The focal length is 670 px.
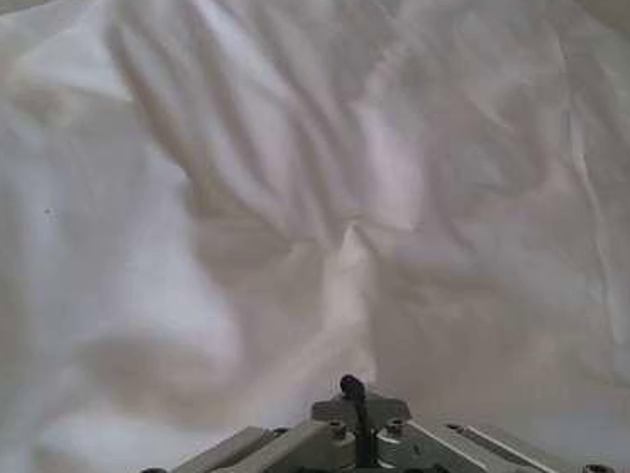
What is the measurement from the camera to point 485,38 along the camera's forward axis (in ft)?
2.549

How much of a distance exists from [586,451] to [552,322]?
0.091 m

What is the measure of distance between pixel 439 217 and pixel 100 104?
203mm

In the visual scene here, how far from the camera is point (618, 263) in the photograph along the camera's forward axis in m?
0.472

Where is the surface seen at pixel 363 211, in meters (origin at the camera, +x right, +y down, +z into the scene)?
(0.027, -0.014, 0.378)

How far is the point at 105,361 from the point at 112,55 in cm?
18.8

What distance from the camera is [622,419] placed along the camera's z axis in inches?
13.41

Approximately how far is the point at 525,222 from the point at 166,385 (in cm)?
30.0

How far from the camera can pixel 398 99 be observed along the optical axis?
503 mm

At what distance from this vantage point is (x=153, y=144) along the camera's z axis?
0.319m

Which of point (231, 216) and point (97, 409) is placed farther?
point (231, 216)

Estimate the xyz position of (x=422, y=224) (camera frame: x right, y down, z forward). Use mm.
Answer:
(63, -7, 391)

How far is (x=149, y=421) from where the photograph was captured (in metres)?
0.225

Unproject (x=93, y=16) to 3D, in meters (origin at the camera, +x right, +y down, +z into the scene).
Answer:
(-0.129, -0.128, 0.394)

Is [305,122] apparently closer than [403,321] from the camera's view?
No

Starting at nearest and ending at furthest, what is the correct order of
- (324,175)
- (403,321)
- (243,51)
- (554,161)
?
(403,321), (324,175), (243,51), (554,161)

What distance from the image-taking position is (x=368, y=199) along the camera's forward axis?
0.390 metres

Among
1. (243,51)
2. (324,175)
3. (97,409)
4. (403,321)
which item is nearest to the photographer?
(97,409)

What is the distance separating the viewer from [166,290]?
26.8 cm

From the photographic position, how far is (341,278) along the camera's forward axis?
321mm

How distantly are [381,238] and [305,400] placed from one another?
0.131m

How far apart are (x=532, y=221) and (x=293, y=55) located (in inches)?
7.93

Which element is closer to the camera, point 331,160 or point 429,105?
point 331,160
